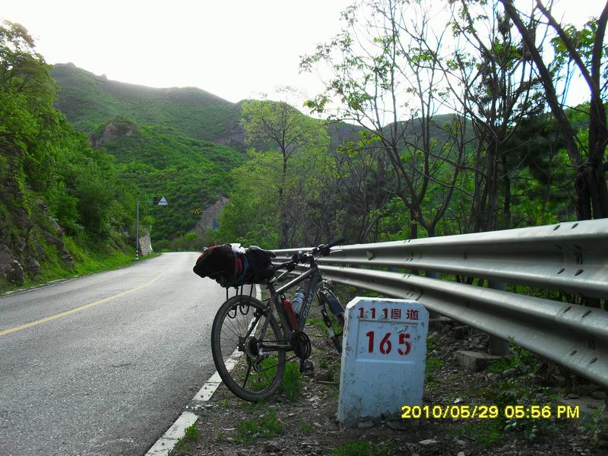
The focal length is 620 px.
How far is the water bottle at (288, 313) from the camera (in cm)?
414.9
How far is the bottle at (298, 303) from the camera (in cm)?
427.2
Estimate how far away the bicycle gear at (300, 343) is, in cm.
405.5
